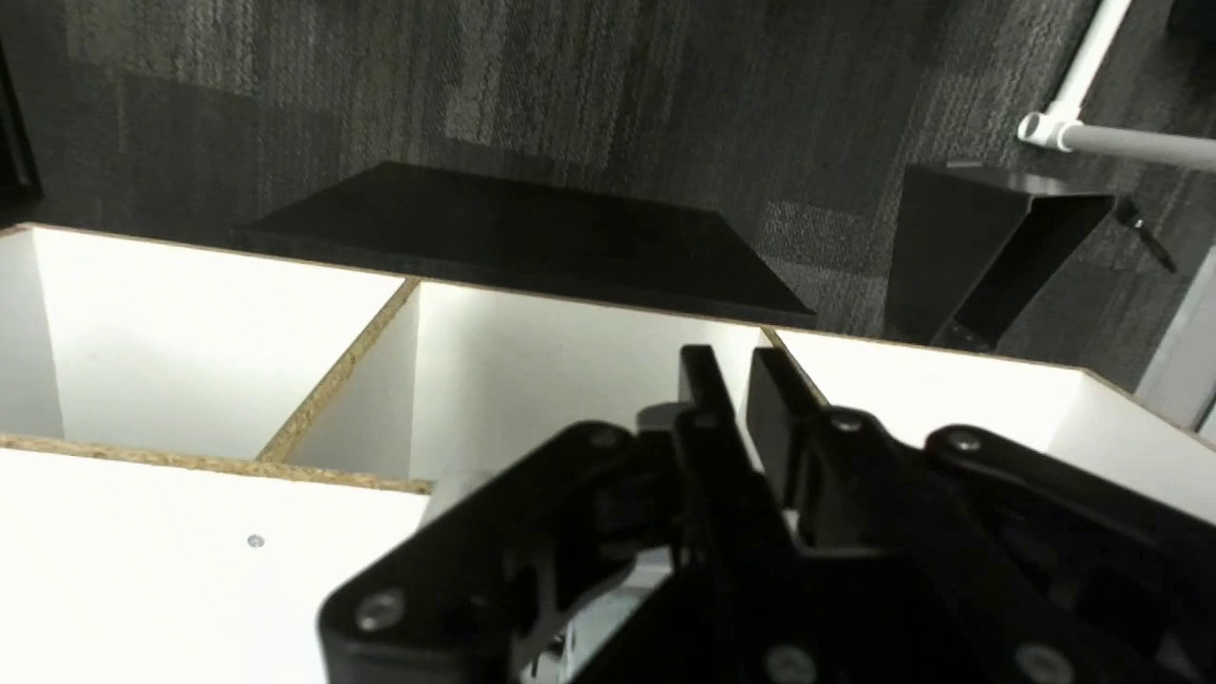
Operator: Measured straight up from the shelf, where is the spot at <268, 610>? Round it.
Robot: 0 centimetres
